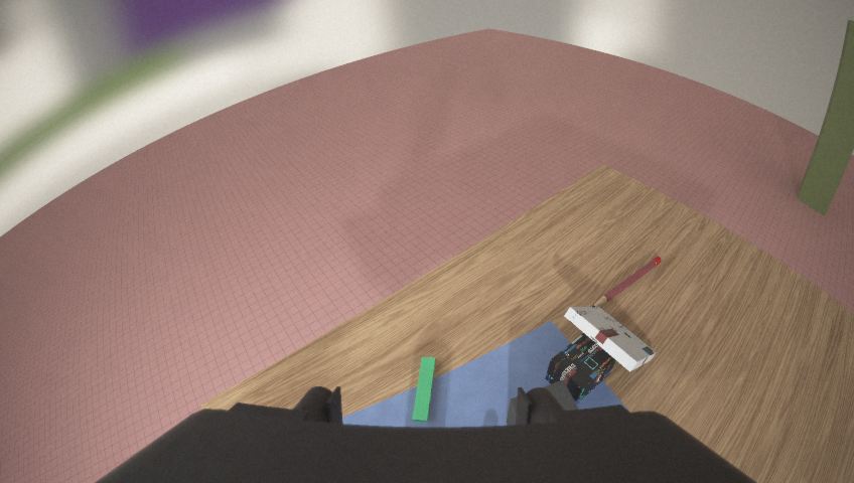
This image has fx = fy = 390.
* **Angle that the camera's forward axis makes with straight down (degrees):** 50 deg
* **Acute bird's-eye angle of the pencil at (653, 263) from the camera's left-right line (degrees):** 29 deg
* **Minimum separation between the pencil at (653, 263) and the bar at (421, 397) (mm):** 196mm
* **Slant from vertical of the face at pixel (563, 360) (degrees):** 90 deg
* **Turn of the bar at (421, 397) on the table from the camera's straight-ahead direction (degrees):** 12 deg
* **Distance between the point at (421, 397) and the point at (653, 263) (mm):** 355mm
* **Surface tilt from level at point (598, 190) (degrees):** 0 deg
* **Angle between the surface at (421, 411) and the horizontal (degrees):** 0 deg
